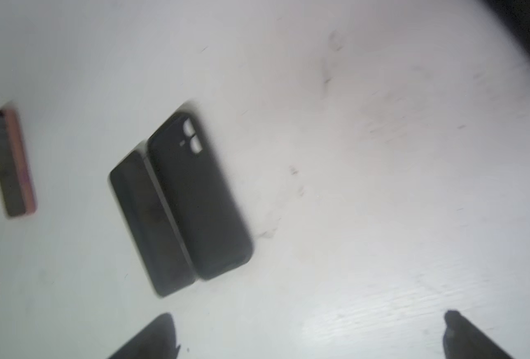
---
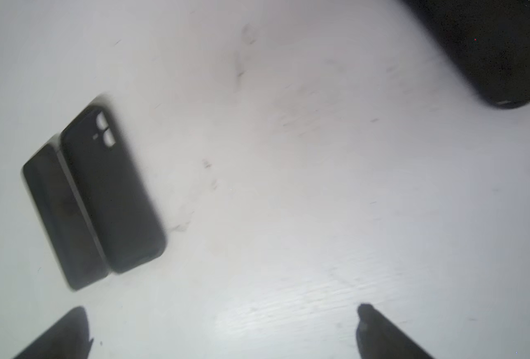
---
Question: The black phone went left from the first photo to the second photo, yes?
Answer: Yes

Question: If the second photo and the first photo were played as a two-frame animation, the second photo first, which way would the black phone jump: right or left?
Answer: Right

